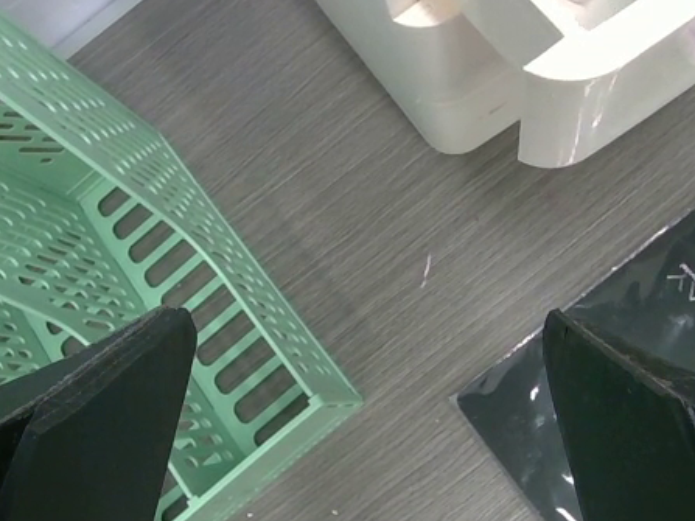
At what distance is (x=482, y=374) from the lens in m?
0.370

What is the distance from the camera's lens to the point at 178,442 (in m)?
0.341

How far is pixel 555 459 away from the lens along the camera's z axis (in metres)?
0.347

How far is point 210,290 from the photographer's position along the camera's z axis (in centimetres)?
42.6

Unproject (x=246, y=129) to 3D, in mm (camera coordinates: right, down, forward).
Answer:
(-74, -96, 452)

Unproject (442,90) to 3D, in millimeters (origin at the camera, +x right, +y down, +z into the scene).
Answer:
(50, -90, 318)

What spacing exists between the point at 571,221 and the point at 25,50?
1.060 feet

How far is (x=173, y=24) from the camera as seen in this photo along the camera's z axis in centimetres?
49.0

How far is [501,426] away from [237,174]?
25.0 cm

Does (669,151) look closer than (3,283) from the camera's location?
No

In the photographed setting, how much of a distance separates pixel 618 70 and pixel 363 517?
0.300 metres

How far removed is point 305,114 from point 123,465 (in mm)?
360

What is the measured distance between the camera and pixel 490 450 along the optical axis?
36.1 centimetres

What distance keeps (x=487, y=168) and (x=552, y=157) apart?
173 millimetres

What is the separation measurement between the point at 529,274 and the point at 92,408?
31.8 cm

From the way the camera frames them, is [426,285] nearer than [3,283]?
No

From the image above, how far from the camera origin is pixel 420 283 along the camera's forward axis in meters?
0.394

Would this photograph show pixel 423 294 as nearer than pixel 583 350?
No

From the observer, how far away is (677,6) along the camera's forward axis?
0.538 feet

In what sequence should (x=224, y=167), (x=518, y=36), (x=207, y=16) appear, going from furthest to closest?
1. (x=207, y=16)
2. (x=224, y=167)
3. (x=518, y=36)

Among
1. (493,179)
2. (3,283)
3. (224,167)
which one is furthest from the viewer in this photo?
(224,167)

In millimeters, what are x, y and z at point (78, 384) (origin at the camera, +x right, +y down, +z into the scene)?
(-42, 19, 97)

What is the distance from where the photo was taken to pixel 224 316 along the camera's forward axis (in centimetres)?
41.9
